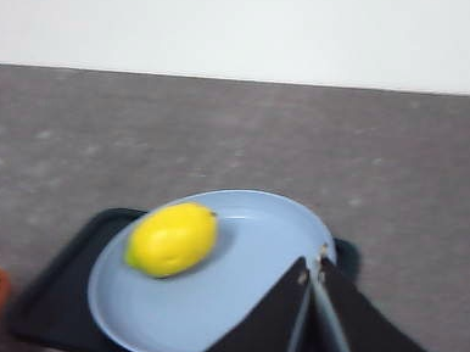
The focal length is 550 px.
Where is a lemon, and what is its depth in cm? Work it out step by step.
Pixel: (174, 236)
Endpoints: (127, 261), (215, 217)
Apparent span = sqrt((215 - 127)^2 + (261 - 217)^2) = 98 px
Actual span: about 8.0 cm
Depth = focal length * actual span / apparent span = 550 * 8.0 / 98 = 44.9 cm
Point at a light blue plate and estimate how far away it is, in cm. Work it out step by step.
Pixel: (166, 319)
Endpoints: (104, 331), (292, 201)
Apparent span = sqrt((292 - 104)^2 + (331 - 201)^2) = 229 px
Actual span: about 19.8 cm
Depth = focal length * actual span / apparent span = 550 * 19.8 / 229 = 47.6 cm
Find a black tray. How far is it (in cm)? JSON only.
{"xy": [50, 316], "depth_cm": 45.0}
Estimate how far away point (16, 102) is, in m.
0.78
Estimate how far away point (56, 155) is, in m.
0.66
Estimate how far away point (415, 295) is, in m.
0.47
